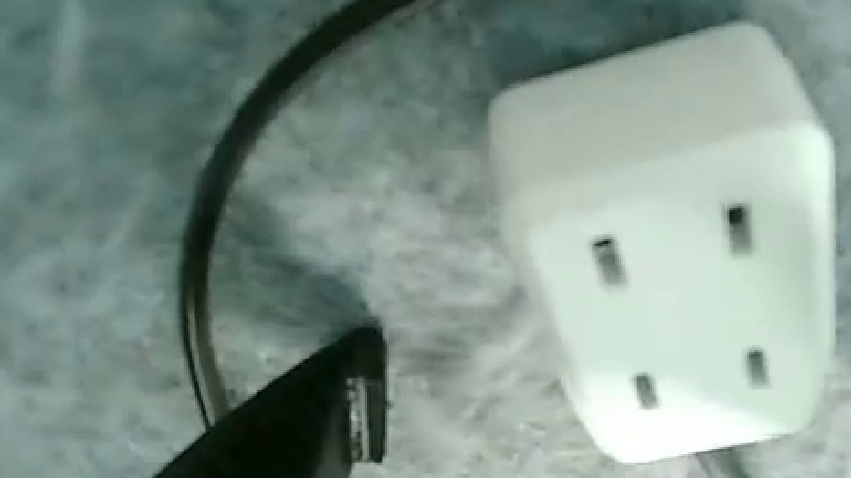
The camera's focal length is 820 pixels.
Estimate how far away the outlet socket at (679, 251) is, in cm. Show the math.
Actual span ≈ 3.2 cm
Endpoints: (529, 295), (834, 206)
Span in the image = √((834 - 529)² + (295 - 206)²) = 318 px
Depth = focal length · actual span / span in the image = 820 · 3.2 / 318 = 8.3 cm
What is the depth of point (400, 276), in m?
0.108
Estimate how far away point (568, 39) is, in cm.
8.7
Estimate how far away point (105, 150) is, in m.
0.098
